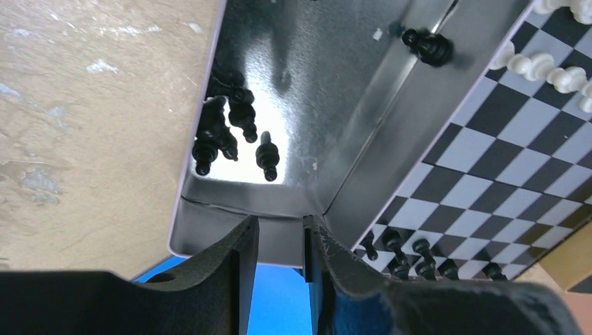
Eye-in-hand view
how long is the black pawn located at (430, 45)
0.028 m
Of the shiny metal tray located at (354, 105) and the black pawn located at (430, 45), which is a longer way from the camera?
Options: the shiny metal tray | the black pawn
the shiny metal tray
